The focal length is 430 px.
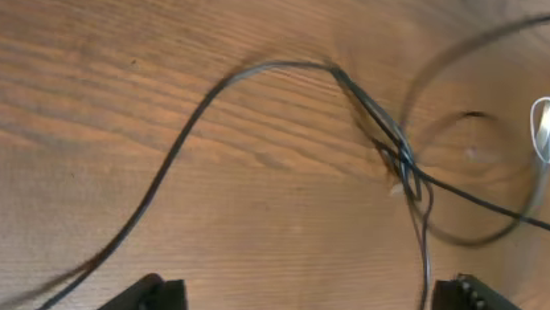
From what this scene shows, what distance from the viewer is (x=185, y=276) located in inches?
13.84

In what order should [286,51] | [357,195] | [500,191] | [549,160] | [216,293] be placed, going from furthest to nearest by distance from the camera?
[549,160]
[500,191]
[357,195]
[286,51]
[216,293]

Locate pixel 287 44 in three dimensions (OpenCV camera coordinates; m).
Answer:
(0.013, -0.106, 0.410)

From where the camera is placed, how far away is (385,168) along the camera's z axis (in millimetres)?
471

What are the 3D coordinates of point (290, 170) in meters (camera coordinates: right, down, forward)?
(0.015, 0.014, 0.406)

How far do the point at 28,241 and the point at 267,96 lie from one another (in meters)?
0.216

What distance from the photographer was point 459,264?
53.0 centimetres

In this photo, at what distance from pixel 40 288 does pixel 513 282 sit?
0.588m

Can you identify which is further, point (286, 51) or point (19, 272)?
point (286, 51)

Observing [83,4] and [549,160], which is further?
[549,160]

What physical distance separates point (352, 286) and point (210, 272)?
0.158 meters

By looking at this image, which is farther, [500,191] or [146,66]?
[500,191]

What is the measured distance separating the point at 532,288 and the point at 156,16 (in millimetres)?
637

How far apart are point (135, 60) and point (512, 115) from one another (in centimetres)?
53.5

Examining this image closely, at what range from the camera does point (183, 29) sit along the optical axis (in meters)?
0.358

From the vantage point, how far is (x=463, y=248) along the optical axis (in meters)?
0.537

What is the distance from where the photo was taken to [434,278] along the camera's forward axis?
0.505 metres

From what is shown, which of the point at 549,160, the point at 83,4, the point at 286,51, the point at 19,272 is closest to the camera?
the point at 19,272

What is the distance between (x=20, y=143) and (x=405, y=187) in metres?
0.373

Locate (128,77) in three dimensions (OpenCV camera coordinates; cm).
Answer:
(-11.0, -5.9, 33.5)

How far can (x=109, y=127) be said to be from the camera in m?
0.326

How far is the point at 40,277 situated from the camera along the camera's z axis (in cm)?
30.2

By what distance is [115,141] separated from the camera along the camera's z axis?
329 millimetres
